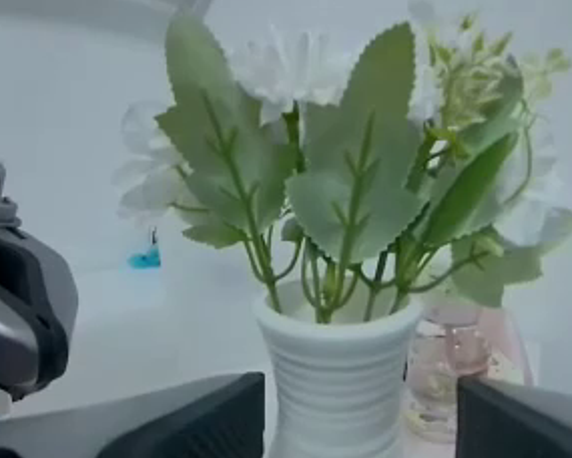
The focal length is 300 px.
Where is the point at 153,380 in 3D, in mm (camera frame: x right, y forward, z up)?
(-181, 373, -197)

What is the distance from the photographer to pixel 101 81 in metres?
0.96

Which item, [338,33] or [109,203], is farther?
[109,203]

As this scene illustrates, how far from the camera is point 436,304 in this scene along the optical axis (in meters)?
0.24

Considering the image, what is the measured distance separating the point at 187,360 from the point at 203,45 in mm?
443

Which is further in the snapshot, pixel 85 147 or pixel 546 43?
pixel 85 147

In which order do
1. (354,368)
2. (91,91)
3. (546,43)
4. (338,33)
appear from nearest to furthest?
1. (354,368)
2. (546,43)
3. (338,33)
4. (91,91)

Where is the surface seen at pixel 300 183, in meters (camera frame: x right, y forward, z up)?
(0.004, 0.097, 0.015)

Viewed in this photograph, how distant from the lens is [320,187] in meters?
0.09

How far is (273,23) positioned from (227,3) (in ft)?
1.05

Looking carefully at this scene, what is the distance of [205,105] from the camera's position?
3.41 inches

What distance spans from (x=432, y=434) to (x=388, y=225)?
0.27m

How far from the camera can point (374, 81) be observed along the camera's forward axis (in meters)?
0.08

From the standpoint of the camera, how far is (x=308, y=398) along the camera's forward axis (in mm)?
89

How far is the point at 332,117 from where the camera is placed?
0.10 meters

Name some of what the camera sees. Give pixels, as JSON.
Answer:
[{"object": "flowers", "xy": [344, 159]}]

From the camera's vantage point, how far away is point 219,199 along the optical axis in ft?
0.33

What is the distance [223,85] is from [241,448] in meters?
0.11
